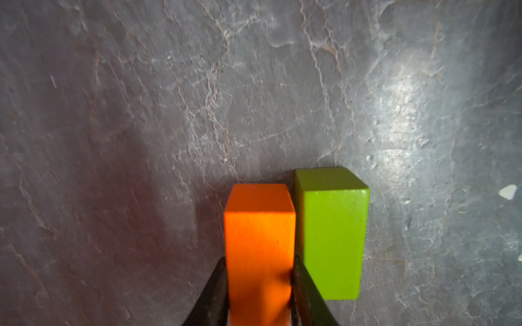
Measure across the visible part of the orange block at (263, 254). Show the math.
True span ≈ 2.9 cm
Opposite edges: (225, 254), (293, 254)
Span in pixels = 293 - 225 = 68 px
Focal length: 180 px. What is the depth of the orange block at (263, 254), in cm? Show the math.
Depth = focal length × true span / span in pixels = 180 × 2.9 / 68 = 7.7 cm
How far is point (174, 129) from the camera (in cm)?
10.9
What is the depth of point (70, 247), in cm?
14.0
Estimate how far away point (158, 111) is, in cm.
10.6
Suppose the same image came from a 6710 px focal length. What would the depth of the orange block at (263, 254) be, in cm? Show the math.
Depth = focal length × true span / span in pixels = 6710 × 2.9 / 68 = 286.2 cm
